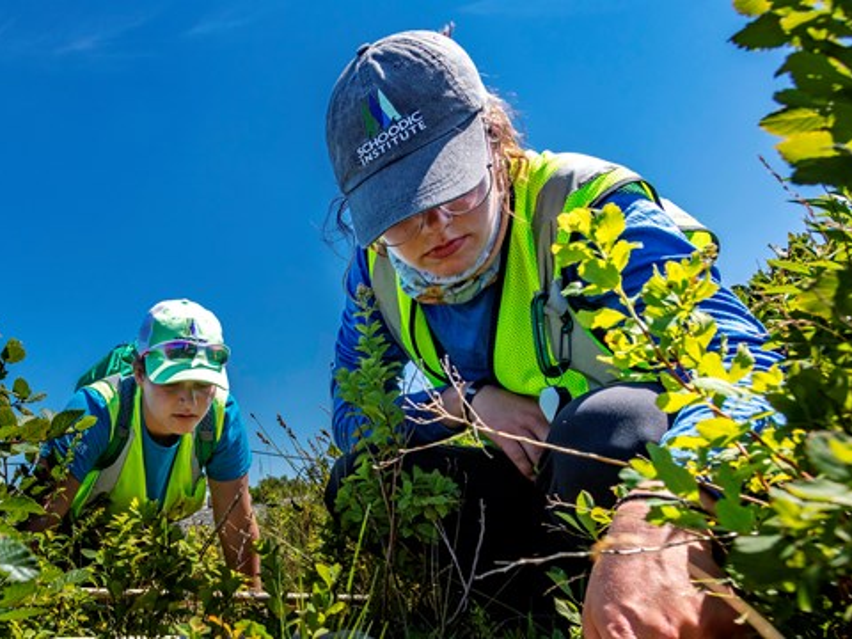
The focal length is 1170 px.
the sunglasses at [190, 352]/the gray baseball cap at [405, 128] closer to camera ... The gray baseball cap.
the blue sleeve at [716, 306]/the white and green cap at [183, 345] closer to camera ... The blue sleeve.
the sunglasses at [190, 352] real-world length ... 0.16 m.
